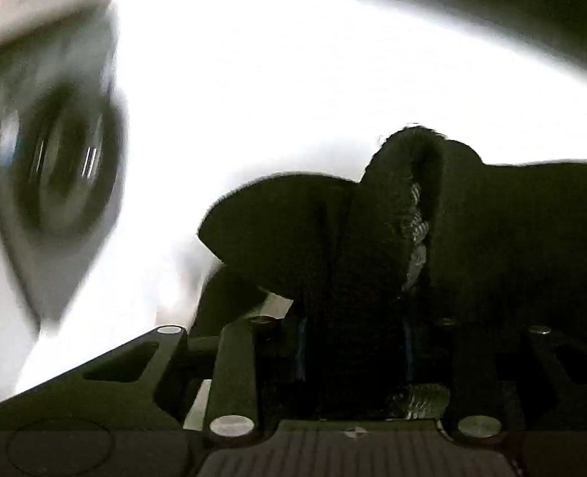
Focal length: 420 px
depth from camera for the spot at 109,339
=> 1.191 m.
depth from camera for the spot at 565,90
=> 1.129 m.
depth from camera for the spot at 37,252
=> 0.980 m.
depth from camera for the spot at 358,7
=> 1.086 m.
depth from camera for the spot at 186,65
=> 1.226 m.
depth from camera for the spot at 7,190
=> 0.794 m.
